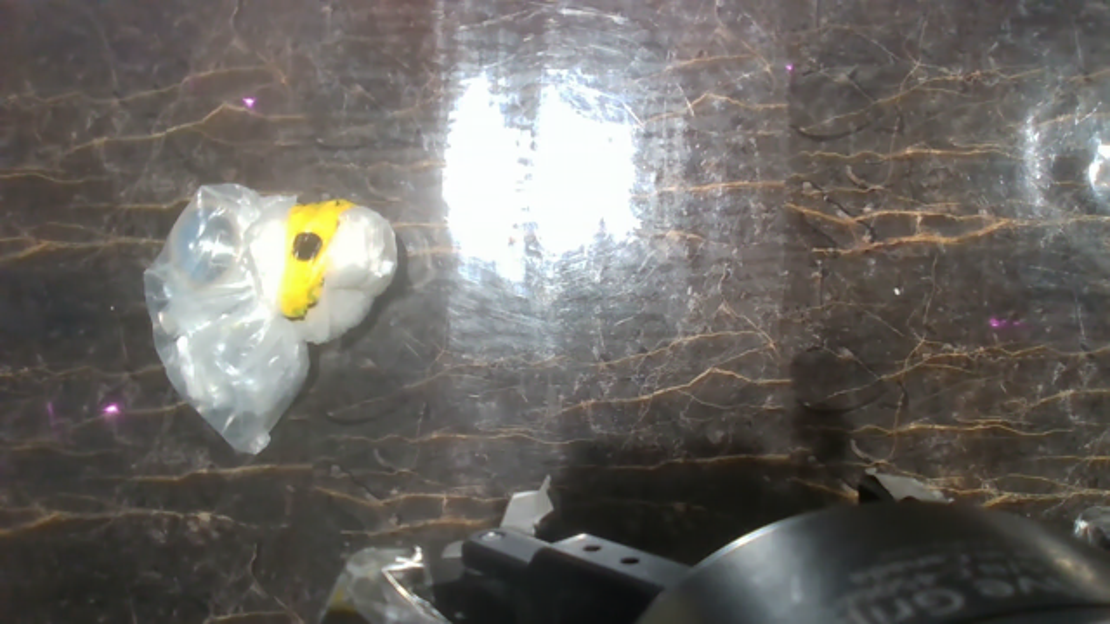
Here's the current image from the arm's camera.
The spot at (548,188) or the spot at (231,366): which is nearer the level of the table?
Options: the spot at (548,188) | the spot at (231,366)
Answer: the spot at (548,188)
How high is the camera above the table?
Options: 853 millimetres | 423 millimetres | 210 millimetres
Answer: 423 millimetres
